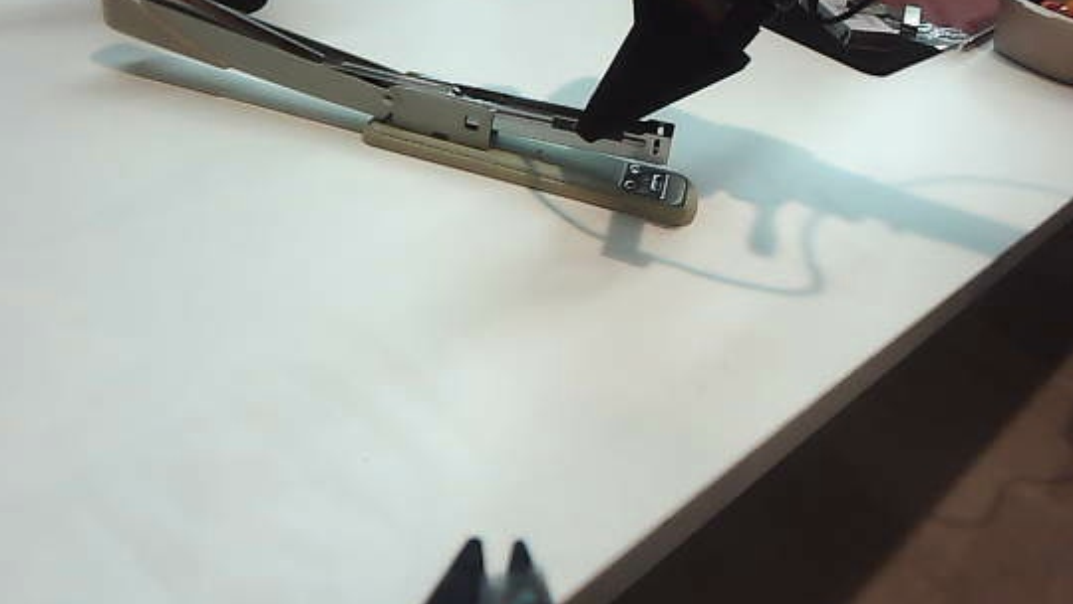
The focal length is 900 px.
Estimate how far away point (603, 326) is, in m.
0.345
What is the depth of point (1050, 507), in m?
1.310
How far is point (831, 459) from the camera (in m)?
1.309
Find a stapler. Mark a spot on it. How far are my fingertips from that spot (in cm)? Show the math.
Where the fingertips would meet: pixel (493, 574), depth ~ 9.5 cm
Stapler: pixel (426, 112), depth ~ 41.9 cm
Forward = object depth - fingertip depth = 41.9 - 9.5 = 32.4 cm
Right of the fingertips ~ -6.3 cm
Down from the fingertips ~ -8.5 cm
Straight-line distance = sqrt(forward**2 + right**2 + down**2) = sqrt(32.4**2 + (-6.3)**2 + (-8.5)**2) = 34.1 cm
